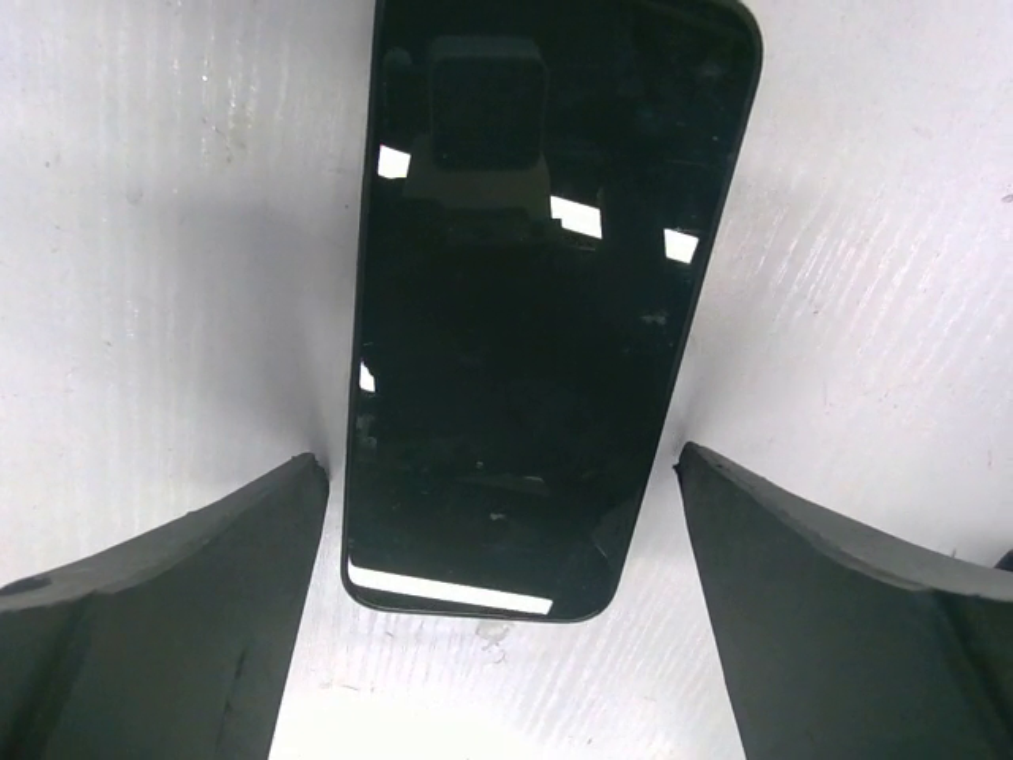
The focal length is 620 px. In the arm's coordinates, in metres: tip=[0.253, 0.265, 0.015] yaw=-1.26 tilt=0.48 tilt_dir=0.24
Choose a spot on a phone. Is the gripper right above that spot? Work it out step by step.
Phone: at (554, 141)
Spot straight below the gripper: (502, 460)
Error right in the image ≈ 0.012 m
Error up in the image ≈ 0.072 m
Image right, in the arm's axes = (cos(yaw), sin(yaw)) = (cos(-1.26), sin(-1.26)) = (0.306, -0.952)
Image up, in the arm's axes = (-sin(yaw), cos(yaw)) = (0.952, 0.306)
Move = error right × image right + error up × image up = 0.012 × (0.306, -0.952) + 0.072 × (0.952, 0.306) = (0.072, 0.011) m
Goal = tip + move = (0.253, 0.265) + (0.072, 0.011) = (0.325, 0.276) m
Length of the move = √(0.072² + 0.011²) = 0.073 m
Lined up (within 0.02 m)? 0.073 ≥ 0.02, so no
